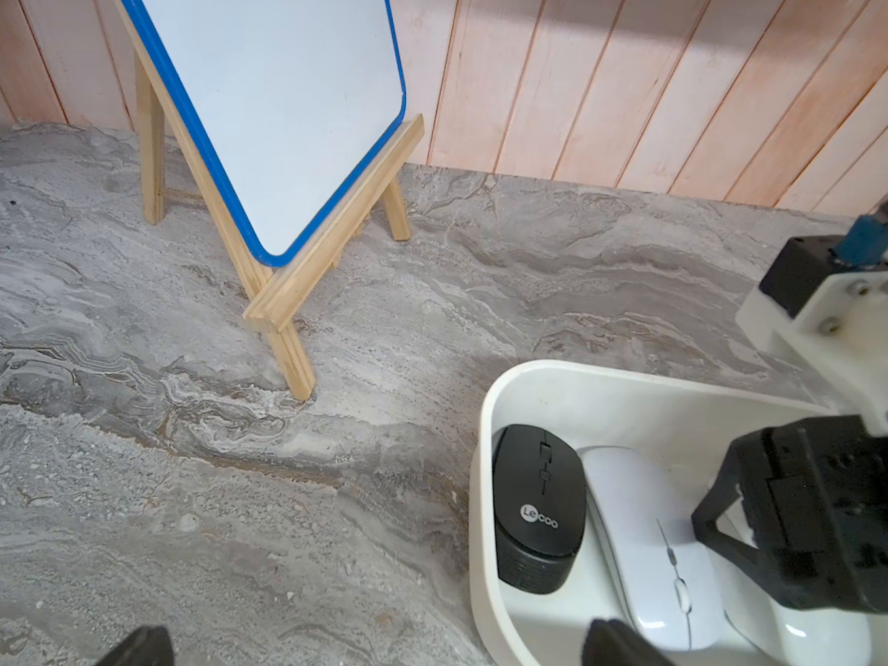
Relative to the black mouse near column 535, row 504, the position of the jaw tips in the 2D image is lower.
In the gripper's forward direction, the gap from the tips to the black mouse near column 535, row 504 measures 12.6 cm.
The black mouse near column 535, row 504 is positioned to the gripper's right.
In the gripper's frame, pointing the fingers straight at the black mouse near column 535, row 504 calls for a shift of 8.6 cm right and 7.4 cm down.
